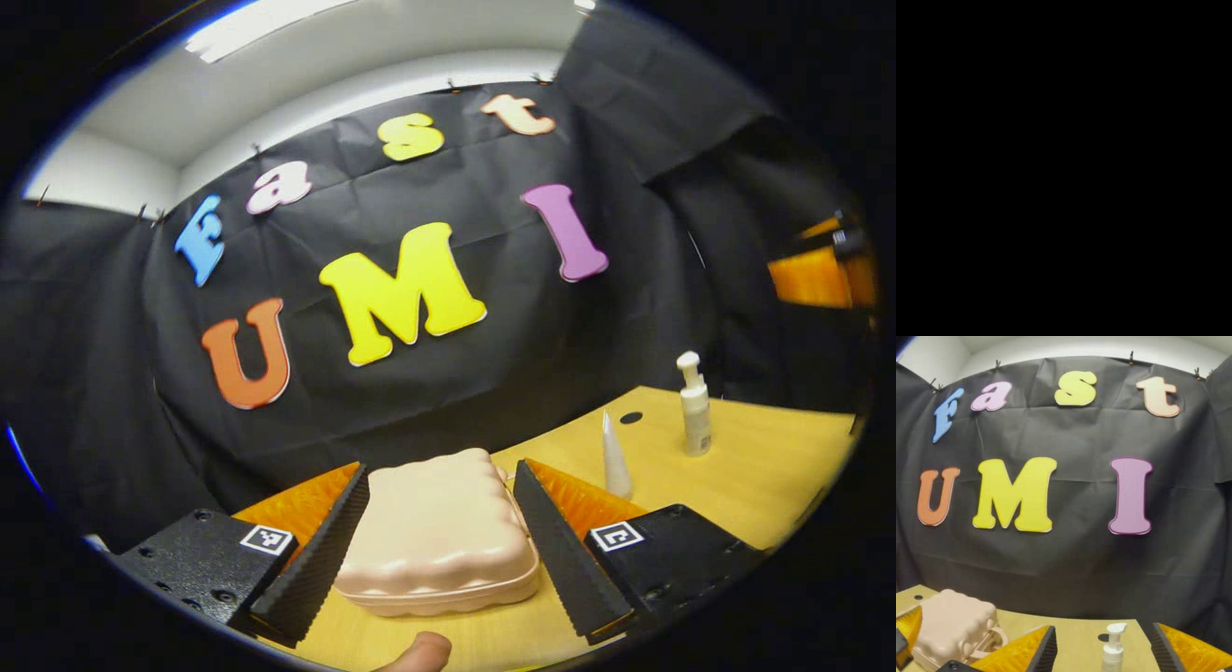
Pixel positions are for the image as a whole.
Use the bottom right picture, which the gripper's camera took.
Along the viewing direction, how far away is the small white pump bottle at [1113, 656]?
Answer: 14.6 inches
How much distance separates the camera from the spot at [1064, 408]?
Answer: 37.6 inches
What's the camera's distance to the spot at [1067, 524]?
Answer: 34.8 inches
closer one? the spot at [981, 531] / the spot at [1154, 604]
Answer: the spot at [1154, 604]
Can you tell how far the spot at [975, 575] is from the camera?
Answer: 35.8 inches
